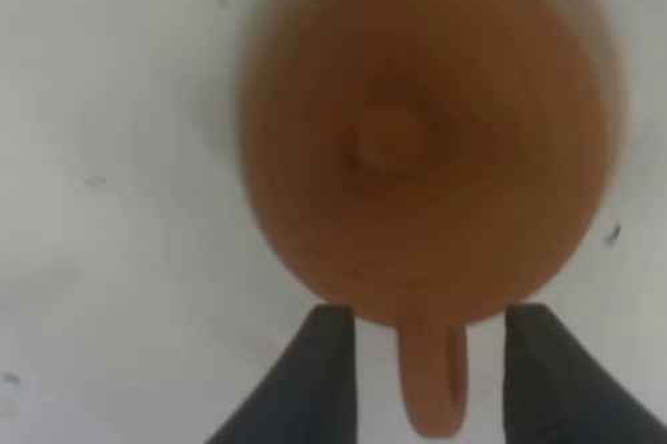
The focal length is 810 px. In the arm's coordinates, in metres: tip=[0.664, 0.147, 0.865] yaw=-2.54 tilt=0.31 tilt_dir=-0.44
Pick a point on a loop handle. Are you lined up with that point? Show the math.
Loop handle: at (431, 396)
Spot straight below the gripper: (488, 176)
Offset right in the picture: about -0.018 m
Offset up in the picture: about -0.075 m
Picture right, in the arm's axes = (cos(yaw), sin(yaw)) = (cos(-2.54), sin(-2.54)) = (-0.824, -0.566)
Picture up, in the arm's axes = (-sin(yaw), cos(yaw)) = (0.566, -0.824)
Move = offset right * picture right + offset up * picture up = -0.018 * (-0.824, -0.566) + (-0.075) * (0.566, -0.824) = (-0.028, 0.072) m
Target = tip + move = (0.664, 0.147) + (-0.028, 0.072) = (0.636, 0.219) m
Distance to move = sqrt((-0.028)^2 + 0.072^2) = 0.077 m
Lined up (within 0.02 m)? 0.077 >= 0.02, so no
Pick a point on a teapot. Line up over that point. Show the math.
Teapot: at (420, 154)
Spot straight below the gripper: (488, 176)
Offset right in the picture: about -0.020 m
Offset up in the picture: about 0.006 m
Picture right, in the arm's axes = (cos(yaw), sin(yaw)) = (cos(-2.54), sin(-2.54)) = (-0.824, -0.566)
Picture up, in the arm's axes = (-sin(yaw), cos(yaw)) = (0.566, -0.824)
Move = offset right * picture right + offset up * picture up = -0.020 * (-0.824, -0.566) + 0.006 * (0.566, -0.824) = (0.020, 0.006) m
Target = tip + move = (0.664, 0.147) + (0.020, 0.006) = (0.684, 0.153) m
Distance to move = sqrt(0.020^2 + 0.006^2) = 0.021 m
Lined up already (within 0.02 m)? 0.021 >= 0.02, so no
